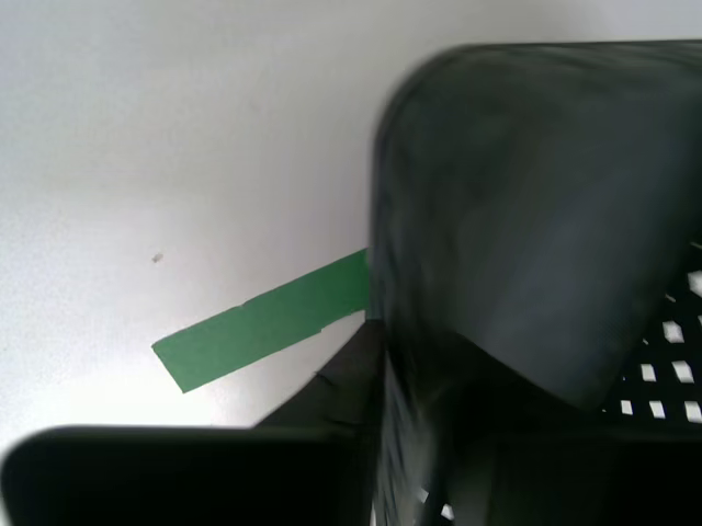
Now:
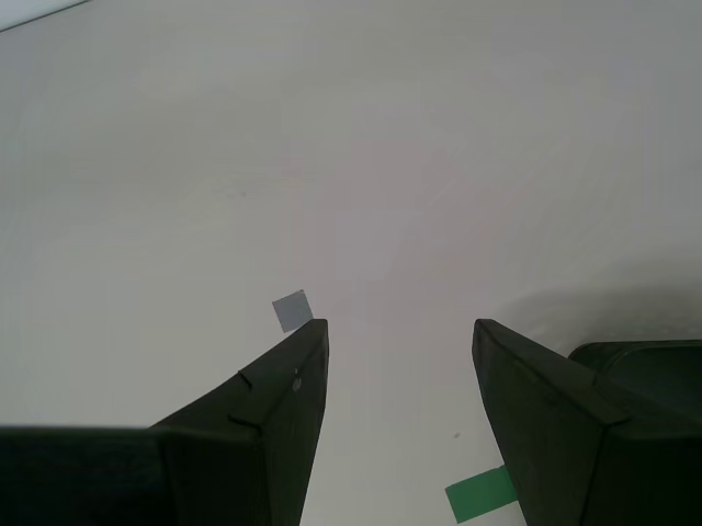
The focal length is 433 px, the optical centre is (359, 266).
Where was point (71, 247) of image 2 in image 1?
out of view
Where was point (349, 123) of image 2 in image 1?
out of view
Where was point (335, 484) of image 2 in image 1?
out of view
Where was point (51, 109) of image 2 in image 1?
out of view
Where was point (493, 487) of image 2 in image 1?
[231, 336]
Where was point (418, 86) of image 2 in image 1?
out of view
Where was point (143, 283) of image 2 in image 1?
out of view
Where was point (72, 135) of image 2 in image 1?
out of view
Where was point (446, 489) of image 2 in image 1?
[150, 346]
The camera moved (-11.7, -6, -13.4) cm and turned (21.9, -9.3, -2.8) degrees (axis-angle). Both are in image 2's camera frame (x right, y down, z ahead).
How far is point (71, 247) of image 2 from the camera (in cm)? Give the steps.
Match in image 1: out of view, so can't triangulate
Depth: about 30.4 cm
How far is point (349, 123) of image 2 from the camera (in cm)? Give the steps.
Match in image 1: out of view, so can't triangulate
Depth: about 30.5 cm
